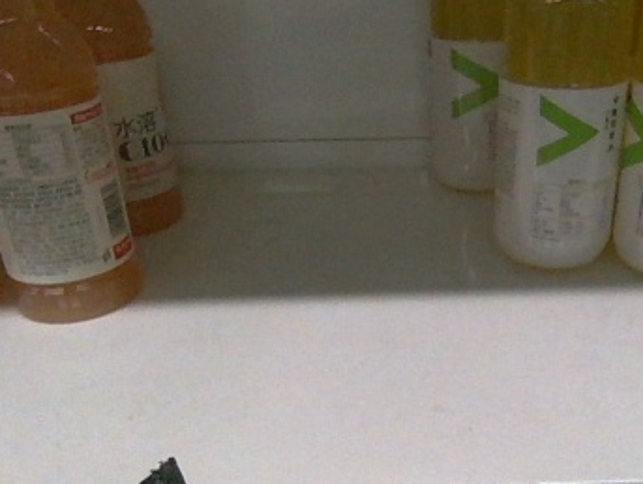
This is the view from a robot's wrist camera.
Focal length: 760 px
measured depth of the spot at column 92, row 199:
379 mm
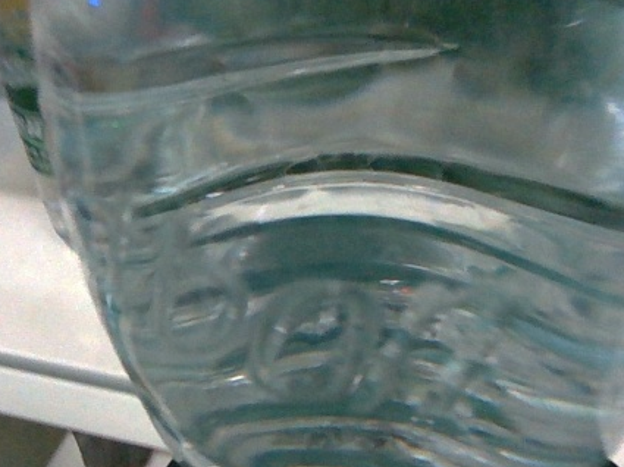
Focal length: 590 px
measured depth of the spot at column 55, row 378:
304 mm
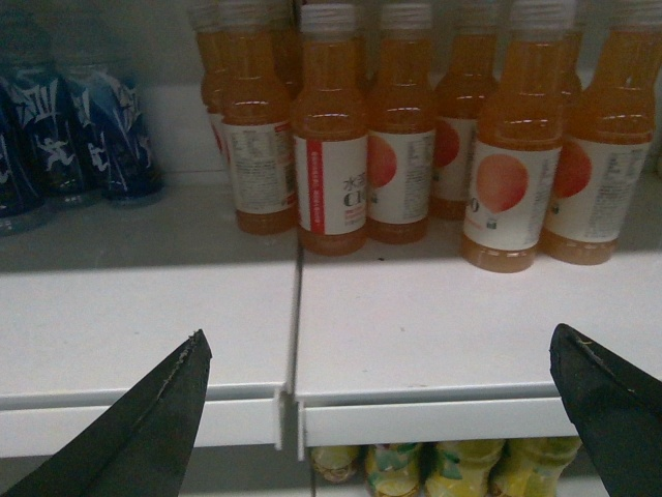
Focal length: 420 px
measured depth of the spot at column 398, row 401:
251 mm
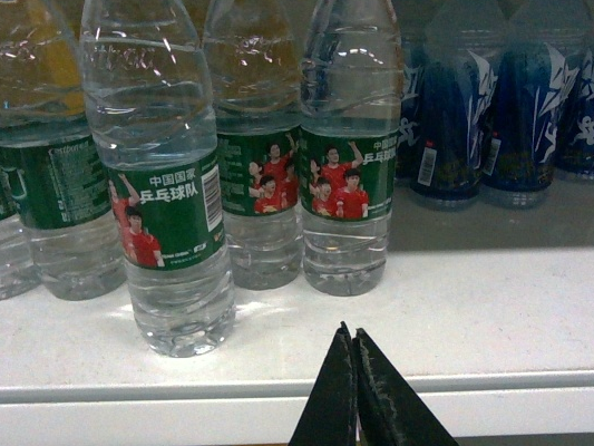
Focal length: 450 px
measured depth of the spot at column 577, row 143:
473 mm
